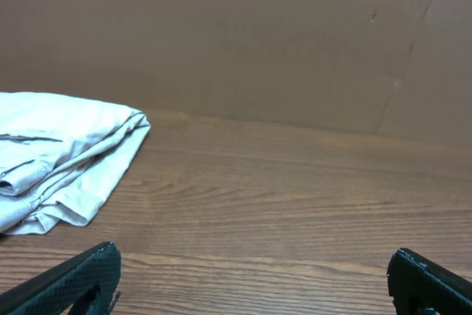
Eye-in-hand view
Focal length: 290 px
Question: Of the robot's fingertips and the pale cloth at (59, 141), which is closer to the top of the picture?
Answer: the pale cloth at (59, 141)

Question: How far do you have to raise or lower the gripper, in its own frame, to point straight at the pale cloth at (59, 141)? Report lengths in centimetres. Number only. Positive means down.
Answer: 6

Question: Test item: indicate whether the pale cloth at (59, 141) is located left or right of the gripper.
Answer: left

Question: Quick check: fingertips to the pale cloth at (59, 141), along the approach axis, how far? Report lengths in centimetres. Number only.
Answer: 25

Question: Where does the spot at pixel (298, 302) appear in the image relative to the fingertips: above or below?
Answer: below

